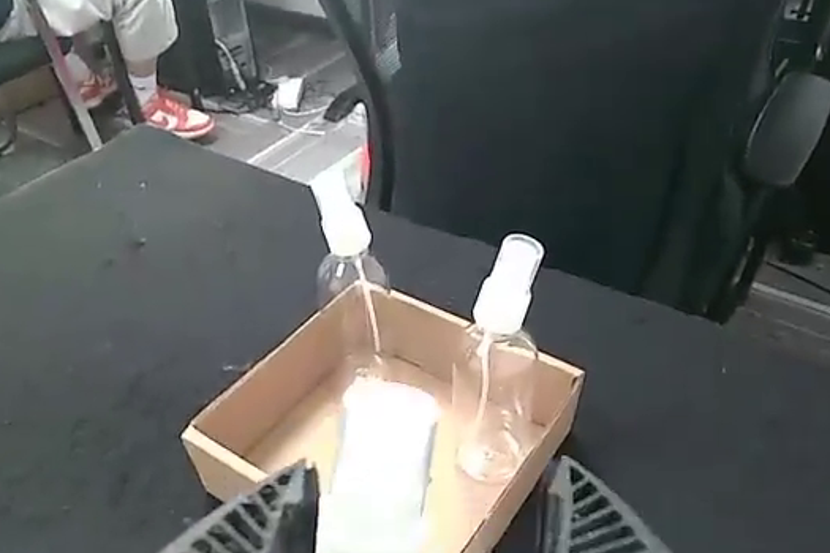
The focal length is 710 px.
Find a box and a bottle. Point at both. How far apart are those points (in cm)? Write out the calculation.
Box: pixel (274, 419), depth ≈ 40.9 cm
Bottle: pixel (495, 365), depth ≈ 33.1 cm
Difference in the image plane ≈ 11.8 cm
Depth difference = 40.9 - 33.1 = 7.8 cm
Total distance = sqrt(difference in the image plane^2 + depth difference^2) = sqrt(11.8^2 + 7.8^2) = 14.1 cm
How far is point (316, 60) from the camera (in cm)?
235.0
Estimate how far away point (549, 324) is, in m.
0.453
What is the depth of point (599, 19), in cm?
54.9
